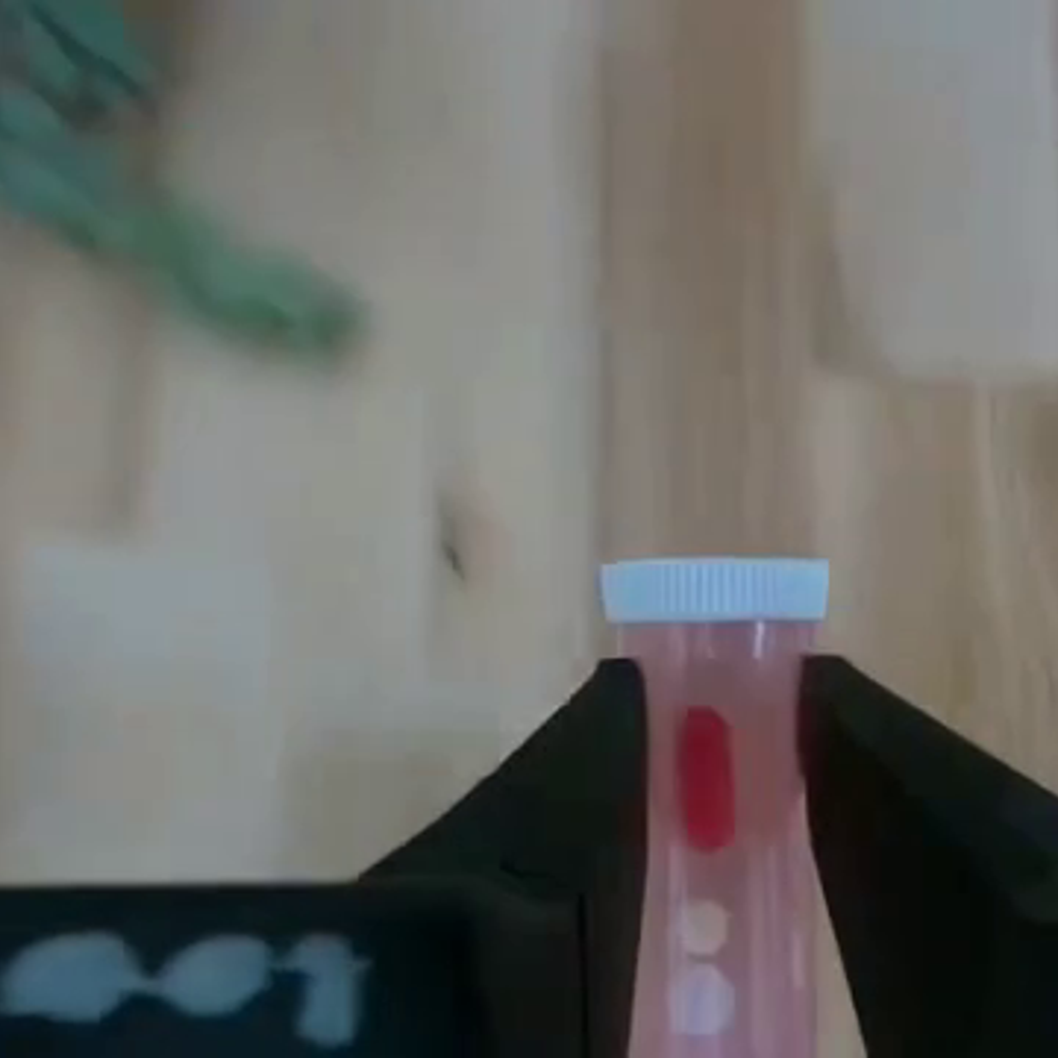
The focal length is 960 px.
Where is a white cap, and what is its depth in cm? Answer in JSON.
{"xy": [715, 592], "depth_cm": 12.3}
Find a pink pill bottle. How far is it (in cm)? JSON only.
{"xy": [706, 792], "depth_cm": 12.5}
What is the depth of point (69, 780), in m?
0.150
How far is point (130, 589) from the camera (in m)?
0.156
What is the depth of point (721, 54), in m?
0.170
